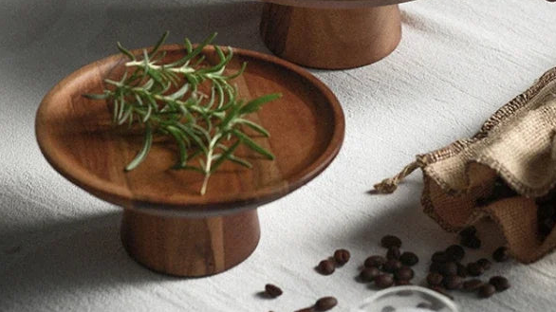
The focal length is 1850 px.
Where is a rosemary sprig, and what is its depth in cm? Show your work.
Position in the image: (186, 106)
Endpoints: (104, 80), (273, 156)
Size in the image = sqrt((273 - 104)^2 + (156 - 80)^2) = 185 px
Actual size: about 11.4 cm
Distance from the camera = focal length * actual size / size in the image = 1850 * 11.4 / 185 = 114.0 cm
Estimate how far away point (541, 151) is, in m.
1.187
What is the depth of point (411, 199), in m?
1.232
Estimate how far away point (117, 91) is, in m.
1.142
